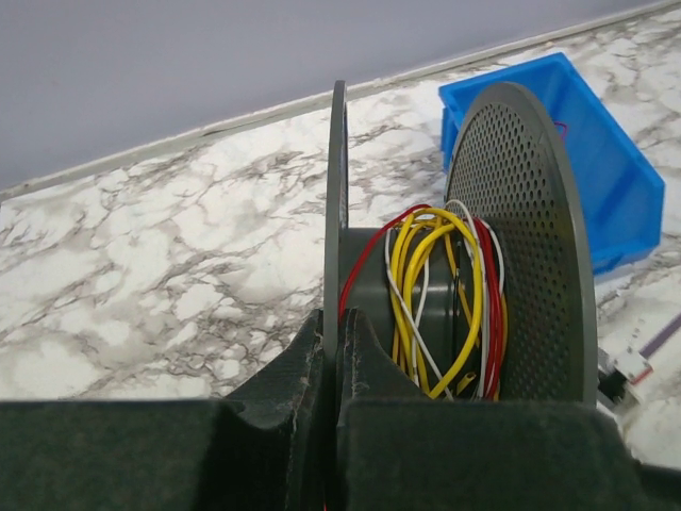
Distance of the surface at [419, 190] relative to the surface at [302, 392], in centimeters? A rough figure will do. Number only.
53
Can you see whether the surface at [419, 190] or the surface at [537, 398] is farther from the camera?
surface at [419, 190]
Give the depth of the surface at [283, 42] relative to the camera. Give it in centimeters. A rough figure will do. Number only.
62
How far does the surface at [567, 128] sit from the surface at [436, 39], in centimeters? A rough figure will do. Number only.
25
When you look at this photo, can you tell me which of the two, the surface at [302, 392] or the surface at [86, 226], is positioned farther away from the camera that took it?
surface at [86, 226]
Estimate depth: the surface at [436, 39]. Give it in centimeters. A rough figure will do. Number only.
67
How far is the surface at [86, 226] from the surface at [537, 398], in centimeters? A rough figure will do. Number only.
65
What's the distance from my viewpoint to the surface at [567, 128], in centimeters? A rough figure will do. Number only.
53
